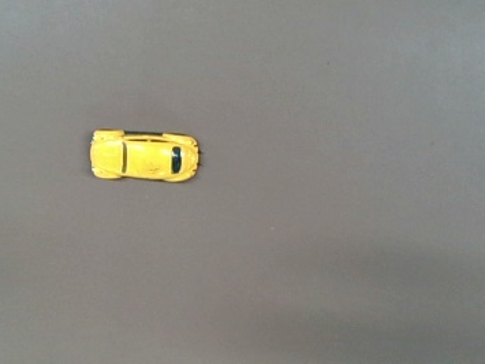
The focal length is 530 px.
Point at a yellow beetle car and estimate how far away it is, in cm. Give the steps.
Position in the image: (159, 156)
Edge pixels: (90, 153), (198, 157)
Span in the image = sqrt((198 - 90)^2 + (157 - 153)^2) = 108 px
Real span: about 10.5 cm
Depth = focal length * real span / span in the image = 530 * 10.5 / 108 = 51.5 cm
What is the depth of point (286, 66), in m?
0.509
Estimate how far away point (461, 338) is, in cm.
55.4
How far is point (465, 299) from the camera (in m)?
0.545
